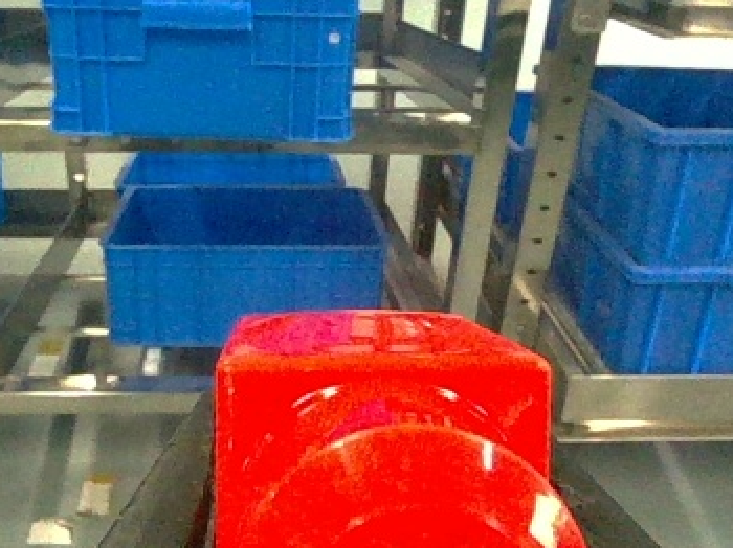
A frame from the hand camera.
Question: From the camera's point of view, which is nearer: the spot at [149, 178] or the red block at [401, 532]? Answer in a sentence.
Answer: Depth-wise, of the spot at [149, 178] and the red block at [401, 532], the nearer is the red block at [401, 532].

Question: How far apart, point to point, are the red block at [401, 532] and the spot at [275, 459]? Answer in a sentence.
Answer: The distance from the red block at [401, 532] to the spot at [275, 459] is 0.5 in.

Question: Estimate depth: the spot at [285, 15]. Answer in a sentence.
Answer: Seen from the camera, the spot at [285, 15] lies at a depth of 31.5 in.

